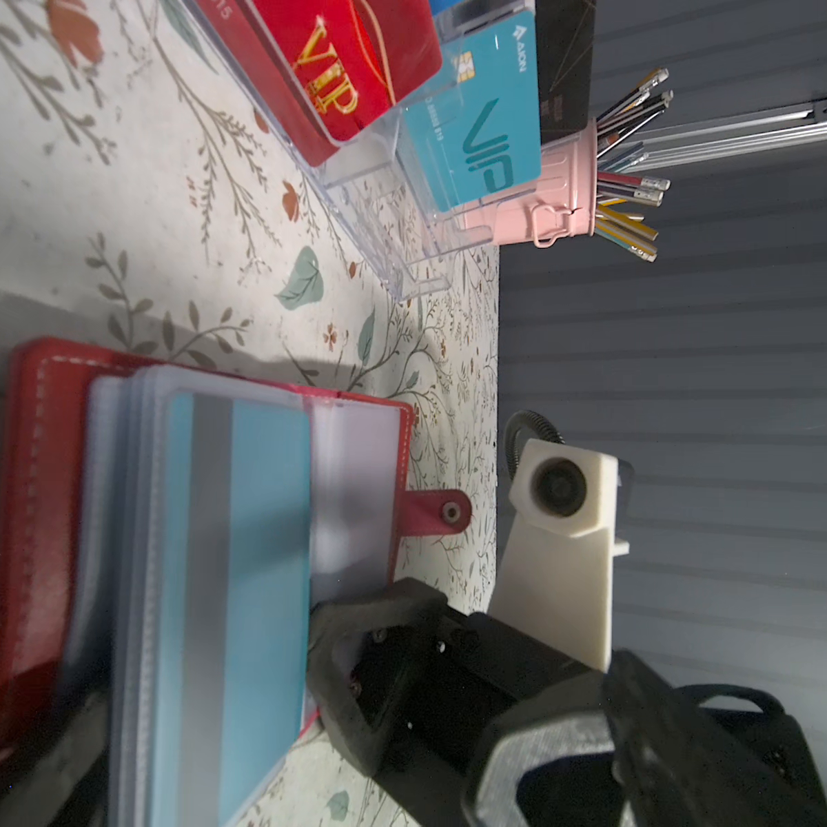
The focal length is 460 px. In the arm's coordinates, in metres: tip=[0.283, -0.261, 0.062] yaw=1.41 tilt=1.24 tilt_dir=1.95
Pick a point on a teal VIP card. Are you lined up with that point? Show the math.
Teal VIP card: at (475, 127)
Going straight down, the gripper lands at: (233, 656)
Error right in the picture ≈ 0.113 m
Error up in the picture ≈ 0.173 m
Picture right, in the arm's axes = (cos(yaw), sin(yaw)) = (cos(1.41), sin(1.41)) = (0.160, 0.987)
Picture up, in the arm's axes = (-sin(yaw), cos(yaw)) = (-0.987, 0.160)
Move = error right × picture right + error up × picture up = 0.113 × (0.160, 0.987) + 0.173 × (-0.987, 0.160) = (-0.153, 0.139) m
Target = tip + move = (0.283, -0.261) + (-0.153, 0.139) = (0.130, -0.122) m
Length of the move = √((-0.153)² + 0.139²) = 0.207 m
Lined up (within 0.02 m)? 0.207 ≥ 0.02, so no
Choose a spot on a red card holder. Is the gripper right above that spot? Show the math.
Red card holder: at (52, 369)
Going straight down, the gripper lands at: (233, 656)
Error right in the picture ≈ -0.037 m
Error up in the picture ≈ 0.057 m
Picture right, in the arm's axes = (cos(yaw), sin(yaw)) = (cos(1.41), sin(1.41)) = (0.160, 0.987)
Picture up, in the arm's axes = (-sin(yaw), cos(yaw)) = (-0.987, 0.160)
Move = error right × picture right + error up × picture up = -0.037 × (0.160, 0.987) + 0.057 × (-0.987, 0.160) = (-0.062, -0.027) m
Target = tip + move = (0.283, -0.261) + (-0.062, -0.027) = (0.221, -0.288) m
Length of the move = √((-0.062)² + (-0.027)²) = 0.068 m
Lined up (within 0.02 m)? 0.068 ≥ 0.02, so no
